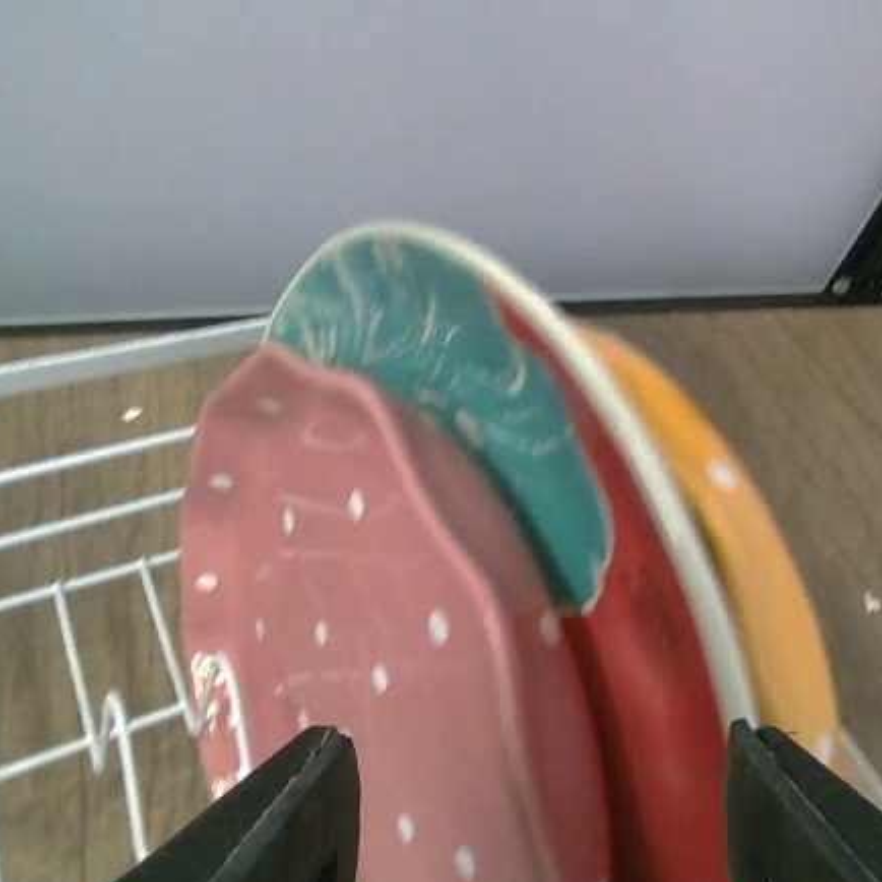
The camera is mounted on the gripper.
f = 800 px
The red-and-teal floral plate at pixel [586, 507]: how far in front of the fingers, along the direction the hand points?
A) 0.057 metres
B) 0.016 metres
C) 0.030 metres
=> A
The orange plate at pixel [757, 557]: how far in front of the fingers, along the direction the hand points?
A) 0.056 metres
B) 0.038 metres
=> A
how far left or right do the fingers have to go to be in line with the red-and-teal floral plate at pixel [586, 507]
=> Right 0.008 metres
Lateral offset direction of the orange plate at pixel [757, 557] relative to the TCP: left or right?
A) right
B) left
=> A
